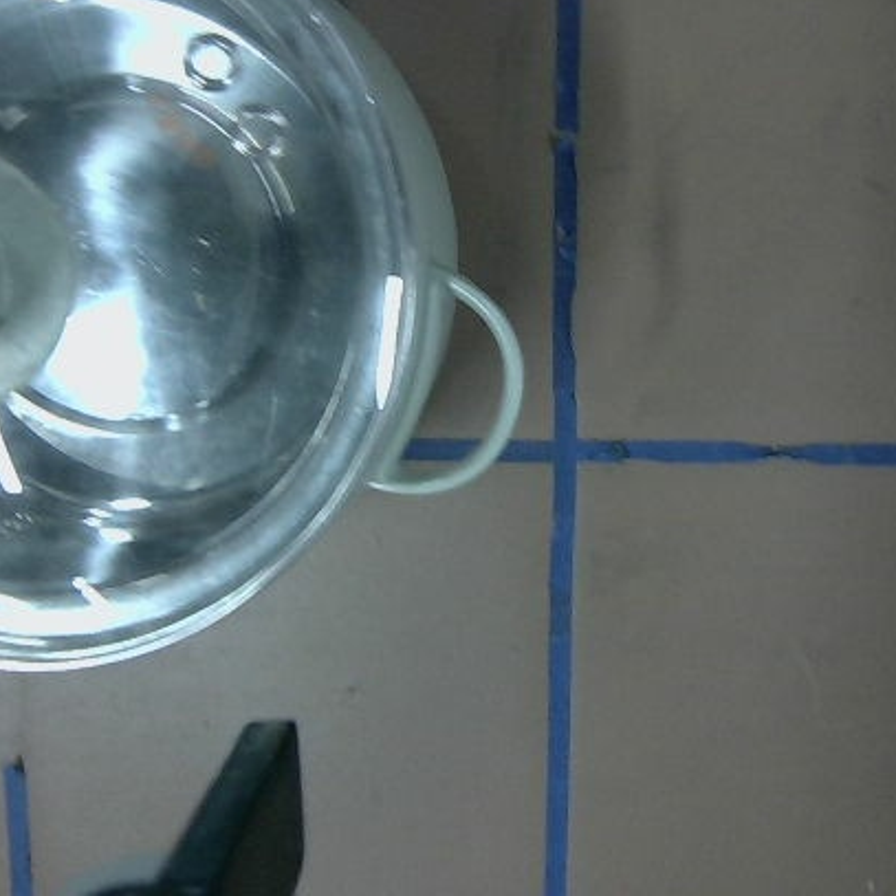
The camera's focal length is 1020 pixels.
[request] Going 100 mm along the direction the fingers point: short of the lid at (153, 348) still?
Options: No | Yes
[reply] Yes
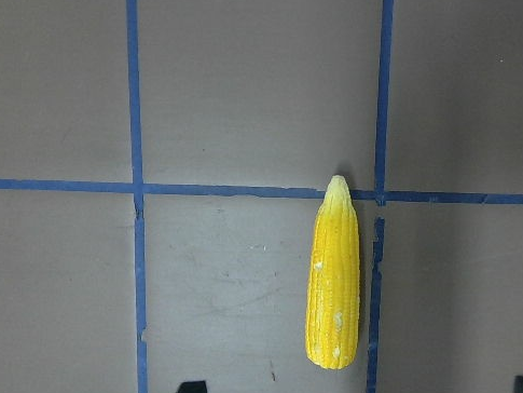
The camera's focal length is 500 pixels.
[request] Going 500 mm along the direction the fingers point: short of the corn still?
Options: No | Yes
[reply] No
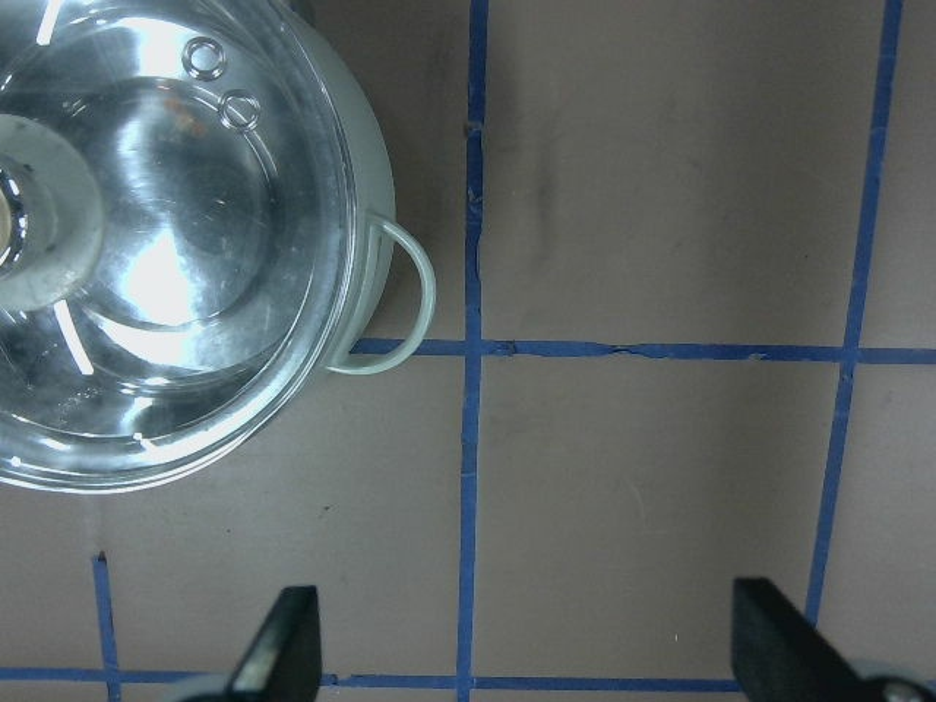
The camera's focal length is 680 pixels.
[request] Going 300 mm along the direction the fingers point: short of the side handle at (427, 280) still?
Options: Yes | No
[reply] No
